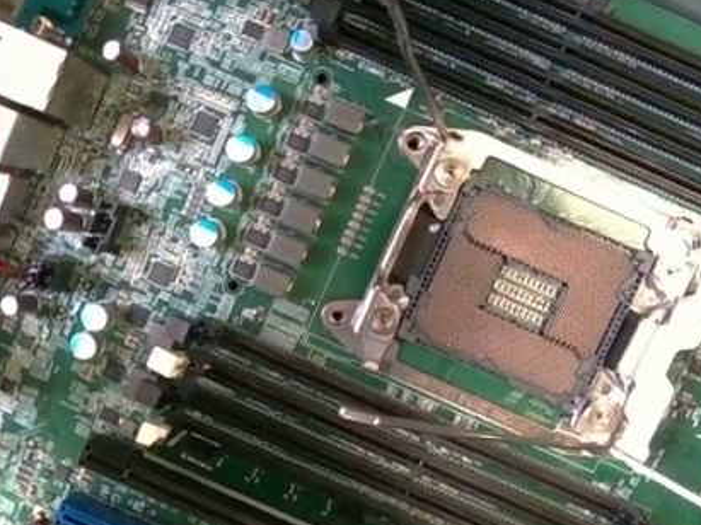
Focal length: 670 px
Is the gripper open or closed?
No gripper is visible in the photo, so I can't tell.
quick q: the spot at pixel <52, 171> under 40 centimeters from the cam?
Yes.
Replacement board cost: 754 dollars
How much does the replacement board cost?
754 dollars
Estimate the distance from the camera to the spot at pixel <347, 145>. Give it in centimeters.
19.4
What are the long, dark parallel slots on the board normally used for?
They are normally used to hold memory modules.
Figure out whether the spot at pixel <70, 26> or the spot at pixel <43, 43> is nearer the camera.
spot at pixel <43, 43>
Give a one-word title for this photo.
Electronics
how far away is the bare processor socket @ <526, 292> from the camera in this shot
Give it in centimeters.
20.1
